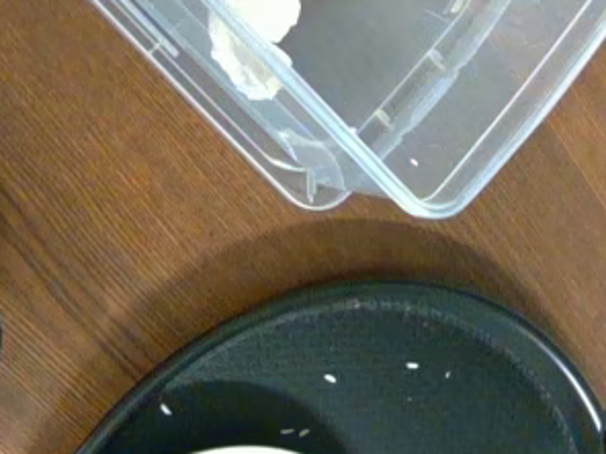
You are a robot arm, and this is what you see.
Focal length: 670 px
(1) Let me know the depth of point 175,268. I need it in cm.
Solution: 31.8 cm
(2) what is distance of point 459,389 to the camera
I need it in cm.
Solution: 38.4 cm
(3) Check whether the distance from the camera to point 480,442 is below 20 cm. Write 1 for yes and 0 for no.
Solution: 0
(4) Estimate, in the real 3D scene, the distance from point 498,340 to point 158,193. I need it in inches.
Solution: 8.3 in
